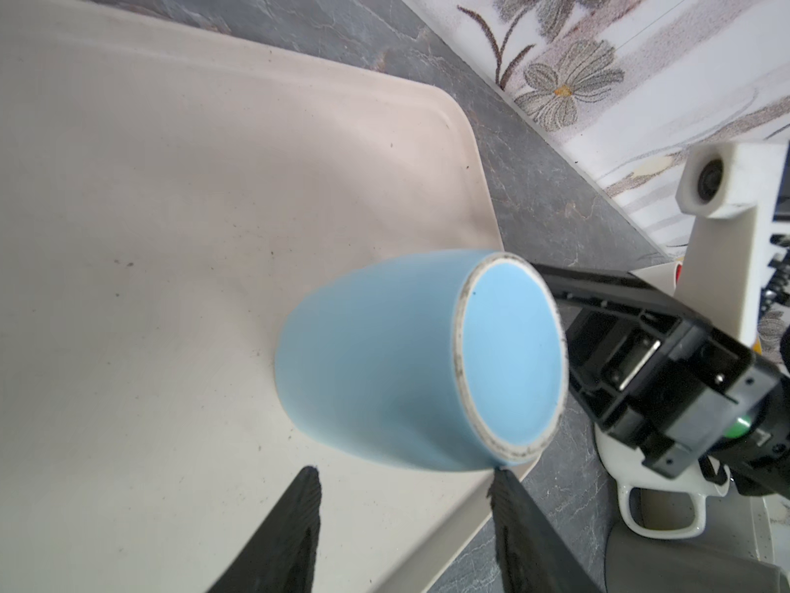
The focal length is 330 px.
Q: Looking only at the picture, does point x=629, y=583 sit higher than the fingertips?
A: No.
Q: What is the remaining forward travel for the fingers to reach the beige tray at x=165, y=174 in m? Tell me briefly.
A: Something like 0.084 m.
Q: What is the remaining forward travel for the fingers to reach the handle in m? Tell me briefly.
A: Something like 0.110 m.
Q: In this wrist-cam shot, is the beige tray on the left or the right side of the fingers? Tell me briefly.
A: From what I can see, left.
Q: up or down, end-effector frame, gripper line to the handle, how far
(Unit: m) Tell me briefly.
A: 0.225 m down relative to the gripper axis.
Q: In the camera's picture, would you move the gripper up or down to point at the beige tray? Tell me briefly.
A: Direction: up.
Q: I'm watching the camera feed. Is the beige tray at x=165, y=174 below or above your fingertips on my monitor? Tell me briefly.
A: In the picture, the beige tray at x=165, y=174 is above the fingertips.
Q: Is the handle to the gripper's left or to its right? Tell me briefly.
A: It's right for the handle.
